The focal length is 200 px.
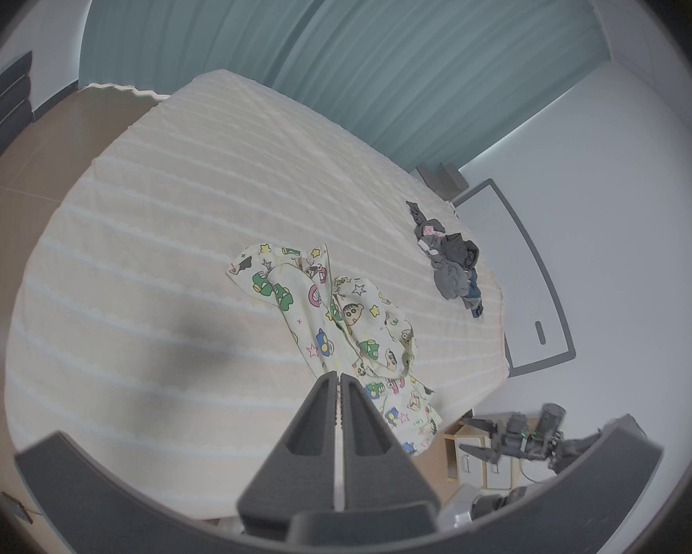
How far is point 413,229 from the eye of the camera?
2.914 ft

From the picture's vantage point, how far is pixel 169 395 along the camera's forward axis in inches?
7.59

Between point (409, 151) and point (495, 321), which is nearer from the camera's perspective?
point (495, 321)

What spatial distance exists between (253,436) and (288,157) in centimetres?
70.7

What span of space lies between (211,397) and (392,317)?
1.364 ft

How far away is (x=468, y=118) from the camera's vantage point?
118.7cm

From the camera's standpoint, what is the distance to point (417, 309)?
2.093 ft

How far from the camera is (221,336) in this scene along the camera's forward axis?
0.277m

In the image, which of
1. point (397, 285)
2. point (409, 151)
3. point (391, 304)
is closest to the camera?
point (391, 304)

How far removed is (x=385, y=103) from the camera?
1.077 metres

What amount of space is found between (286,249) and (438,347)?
1.866ft

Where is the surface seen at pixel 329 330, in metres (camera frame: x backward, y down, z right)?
(-0.371, 0.101, -0.030)

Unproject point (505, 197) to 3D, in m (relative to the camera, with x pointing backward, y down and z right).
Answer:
(-1.297, -0.628, 1.284)

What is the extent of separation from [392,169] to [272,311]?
114.5cm

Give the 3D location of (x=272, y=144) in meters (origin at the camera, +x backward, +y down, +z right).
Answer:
(-0.551, -0.428, -0.236)

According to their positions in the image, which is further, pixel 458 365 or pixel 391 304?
pixel 458 365

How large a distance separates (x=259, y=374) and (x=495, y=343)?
125.9 cm

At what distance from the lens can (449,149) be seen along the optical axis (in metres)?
1.515

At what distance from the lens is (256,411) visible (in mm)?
258

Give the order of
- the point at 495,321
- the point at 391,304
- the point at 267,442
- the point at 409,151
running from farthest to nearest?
the point at 409,151, the point at 495,321, the point at 391,304, the point at 267,442

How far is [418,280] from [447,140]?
4.904 feet

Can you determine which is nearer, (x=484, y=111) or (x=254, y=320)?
(x=254, y=320)

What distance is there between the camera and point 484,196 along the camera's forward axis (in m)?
1.436
